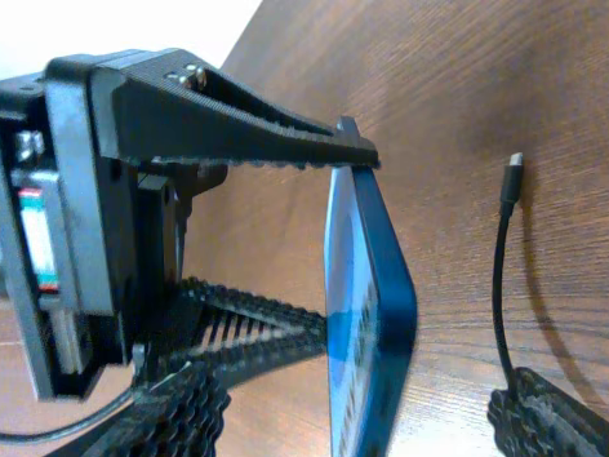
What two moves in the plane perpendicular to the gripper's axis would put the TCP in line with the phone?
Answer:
left: 0.0 cm, then down: 0.6 cm
